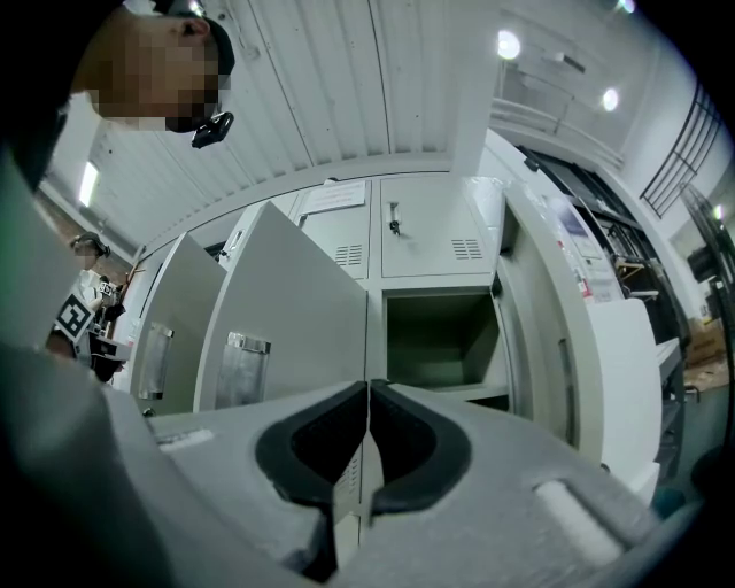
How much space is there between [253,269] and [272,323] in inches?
2.17

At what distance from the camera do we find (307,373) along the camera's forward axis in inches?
7.24

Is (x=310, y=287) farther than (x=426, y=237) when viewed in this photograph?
No

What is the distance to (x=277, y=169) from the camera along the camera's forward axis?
139.9 centimetres

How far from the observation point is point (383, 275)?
0.384m

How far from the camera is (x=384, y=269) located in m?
0.390

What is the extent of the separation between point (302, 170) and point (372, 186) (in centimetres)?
141.4

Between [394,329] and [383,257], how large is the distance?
15.21 inches

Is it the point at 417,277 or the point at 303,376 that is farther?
the point at 417,277

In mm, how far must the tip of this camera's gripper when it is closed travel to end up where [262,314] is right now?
107

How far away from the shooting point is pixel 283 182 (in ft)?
4.760

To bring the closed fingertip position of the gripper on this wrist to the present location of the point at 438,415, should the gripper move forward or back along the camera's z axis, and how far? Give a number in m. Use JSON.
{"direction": "back", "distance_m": 0.044}

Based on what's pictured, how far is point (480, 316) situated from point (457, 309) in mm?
73

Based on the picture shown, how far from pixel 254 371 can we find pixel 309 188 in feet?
2.309

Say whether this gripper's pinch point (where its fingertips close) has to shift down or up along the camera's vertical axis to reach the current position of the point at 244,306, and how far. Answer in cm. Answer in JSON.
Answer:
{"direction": "up", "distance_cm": 4.3}

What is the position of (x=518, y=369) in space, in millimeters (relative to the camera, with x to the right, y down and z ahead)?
(273, 136, 243)

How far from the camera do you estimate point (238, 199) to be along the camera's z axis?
1.539 m

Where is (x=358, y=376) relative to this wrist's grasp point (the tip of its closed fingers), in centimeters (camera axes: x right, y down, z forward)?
(-1.0, 8.8, 17.8)

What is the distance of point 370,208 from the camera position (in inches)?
19.37

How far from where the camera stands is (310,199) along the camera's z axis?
1.867 ft

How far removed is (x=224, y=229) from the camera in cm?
169.0

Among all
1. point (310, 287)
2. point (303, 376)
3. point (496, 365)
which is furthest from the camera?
point (496, 365)

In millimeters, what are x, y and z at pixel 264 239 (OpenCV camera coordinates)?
(-107, -57, 159)

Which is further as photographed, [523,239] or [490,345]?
[490,345]

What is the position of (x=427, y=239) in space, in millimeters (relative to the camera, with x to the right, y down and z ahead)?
(147, -138, 408)

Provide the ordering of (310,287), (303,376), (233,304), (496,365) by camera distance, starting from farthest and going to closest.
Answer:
(496,365) → (310,287) → (303,376) → (233,304)

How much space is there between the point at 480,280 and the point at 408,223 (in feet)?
0.773
